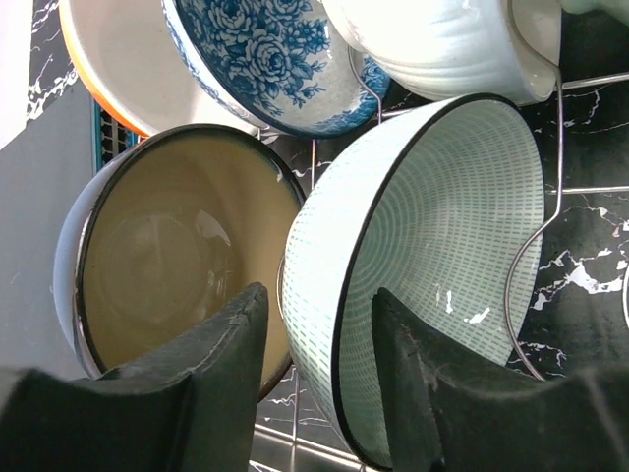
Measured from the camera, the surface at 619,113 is 18.2 cm away.
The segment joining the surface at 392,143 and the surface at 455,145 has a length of 4.5 cm.
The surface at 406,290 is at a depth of 17.4 cm.
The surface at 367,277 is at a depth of 16.0 cm.
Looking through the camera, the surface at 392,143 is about 11.5 cm away.
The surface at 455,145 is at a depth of 14.9 cm.
